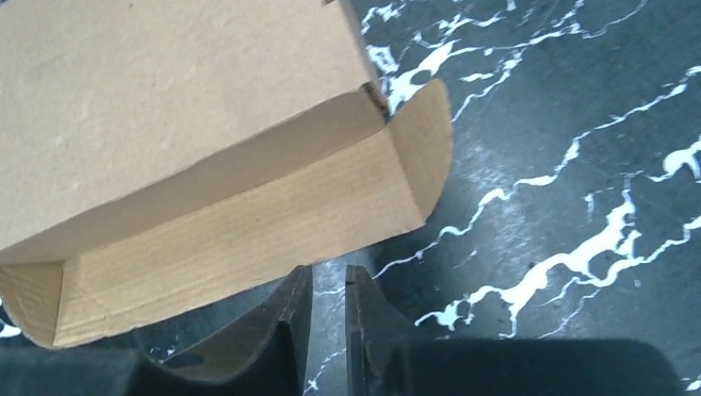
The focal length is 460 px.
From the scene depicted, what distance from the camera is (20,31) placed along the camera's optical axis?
17.9 cm

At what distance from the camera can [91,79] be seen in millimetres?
173

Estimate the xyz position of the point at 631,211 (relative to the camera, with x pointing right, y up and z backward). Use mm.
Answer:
(111, -5, -182)

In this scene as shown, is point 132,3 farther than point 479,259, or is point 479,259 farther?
point 479,259

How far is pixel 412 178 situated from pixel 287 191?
5.6 cm

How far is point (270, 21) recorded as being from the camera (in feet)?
0.522

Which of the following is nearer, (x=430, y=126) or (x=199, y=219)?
(x=430, y=126)

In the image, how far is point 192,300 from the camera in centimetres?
21.4

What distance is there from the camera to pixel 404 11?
203 mm

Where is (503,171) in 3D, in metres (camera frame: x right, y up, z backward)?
(0.063, 0.011, -0.192)

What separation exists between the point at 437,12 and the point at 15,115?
17.5cm

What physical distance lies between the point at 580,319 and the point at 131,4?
211 millimetres

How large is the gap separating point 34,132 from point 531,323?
21.1 centimetres

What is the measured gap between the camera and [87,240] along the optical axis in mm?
203

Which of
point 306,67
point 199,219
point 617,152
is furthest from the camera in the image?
point 199,219

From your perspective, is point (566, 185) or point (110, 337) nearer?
point (566, 185)

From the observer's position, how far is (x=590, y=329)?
7.22 inches

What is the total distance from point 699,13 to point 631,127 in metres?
0.049

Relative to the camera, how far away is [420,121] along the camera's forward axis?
19.3 cm

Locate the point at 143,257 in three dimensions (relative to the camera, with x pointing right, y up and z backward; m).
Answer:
(-0.098, -0.028, -0.217)

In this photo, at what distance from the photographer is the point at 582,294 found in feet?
0.606

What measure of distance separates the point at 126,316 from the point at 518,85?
20.1 centimetres

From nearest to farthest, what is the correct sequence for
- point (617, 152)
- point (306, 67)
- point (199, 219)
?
point (306, 67) < point (617, 152) < point (199, 219)
